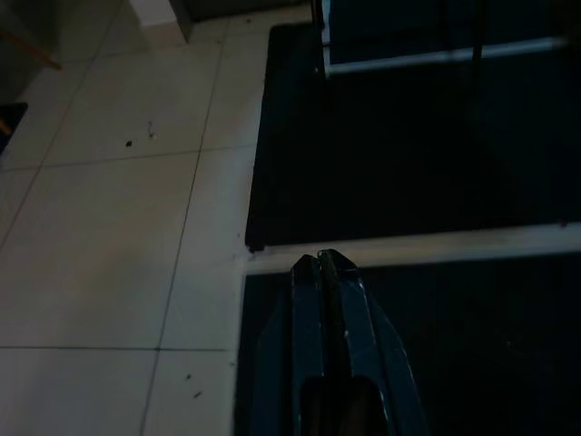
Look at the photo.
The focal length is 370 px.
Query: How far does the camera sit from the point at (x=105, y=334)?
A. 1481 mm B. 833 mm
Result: B. 833 mm
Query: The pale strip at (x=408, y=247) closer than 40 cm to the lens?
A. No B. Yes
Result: A. No
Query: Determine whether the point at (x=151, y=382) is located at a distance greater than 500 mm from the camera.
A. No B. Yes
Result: B. Yes
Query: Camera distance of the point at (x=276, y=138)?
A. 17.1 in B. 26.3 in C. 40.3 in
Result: C. 40.3 in
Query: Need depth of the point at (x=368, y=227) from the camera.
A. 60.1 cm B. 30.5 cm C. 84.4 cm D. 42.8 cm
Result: C. 84.4 cm
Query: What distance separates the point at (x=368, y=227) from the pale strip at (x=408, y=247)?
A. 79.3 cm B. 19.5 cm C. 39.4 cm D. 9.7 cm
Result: D. 9.7 cm
